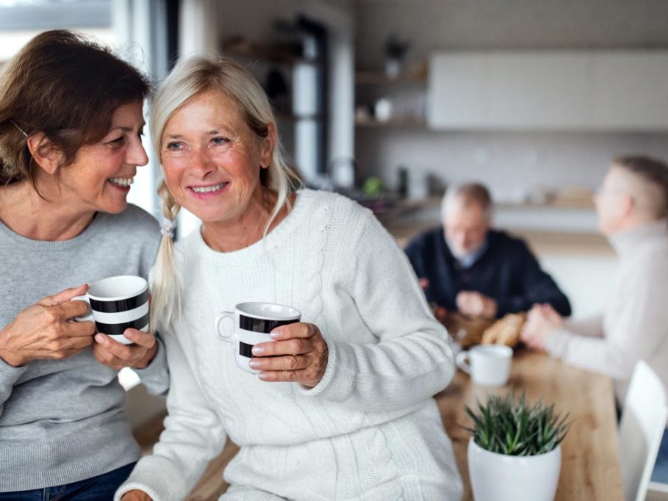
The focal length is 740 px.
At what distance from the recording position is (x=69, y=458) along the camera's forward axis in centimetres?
142

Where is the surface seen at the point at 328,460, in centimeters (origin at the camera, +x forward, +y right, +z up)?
(133, -1, -38)

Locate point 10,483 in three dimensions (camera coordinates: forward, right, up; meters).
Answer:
(1.37, -0.60, -0.44)

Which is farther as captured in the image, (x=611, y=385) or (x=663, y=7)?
(x=663, y=7)

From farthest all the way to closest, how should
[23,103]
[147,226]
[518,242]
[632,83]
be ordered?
[632,83] → [518,242] → [147,226] → [23,103]

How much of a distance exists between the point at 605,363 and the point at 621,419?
0.19 m

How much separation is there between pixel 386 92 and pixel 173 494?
221 inches

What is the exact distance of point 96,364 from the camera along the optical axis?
1.47 m

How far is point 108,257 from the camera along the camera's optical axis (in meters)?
1.49

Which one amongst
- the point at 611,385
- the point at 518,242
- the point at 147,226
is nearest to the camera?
the point at 147,226

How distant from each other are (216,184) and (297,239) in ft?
0.60

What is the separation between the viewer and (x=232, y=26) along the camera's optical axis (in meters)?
4.39

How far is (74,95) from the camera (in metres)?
1.32

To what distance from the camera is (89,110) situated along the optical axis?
1330 mm

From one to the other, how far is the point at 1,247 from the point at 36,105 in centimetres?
28

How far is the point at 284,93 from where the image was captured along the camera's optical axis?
16.6ft

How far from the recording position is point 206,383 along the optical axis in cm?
142

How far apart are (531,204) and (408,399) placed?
4.96 metres

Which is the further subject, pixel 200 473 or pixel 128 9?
pixel 128 9

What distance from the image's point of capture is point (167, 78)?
1.33 meters

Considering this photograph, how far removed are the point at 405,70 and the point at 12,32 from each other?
4.10m

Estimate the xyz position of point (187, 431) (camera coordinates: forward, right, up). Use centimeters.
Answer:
(146, -29, -36)

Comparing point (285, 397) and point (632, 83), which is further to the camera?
point (632, 83)
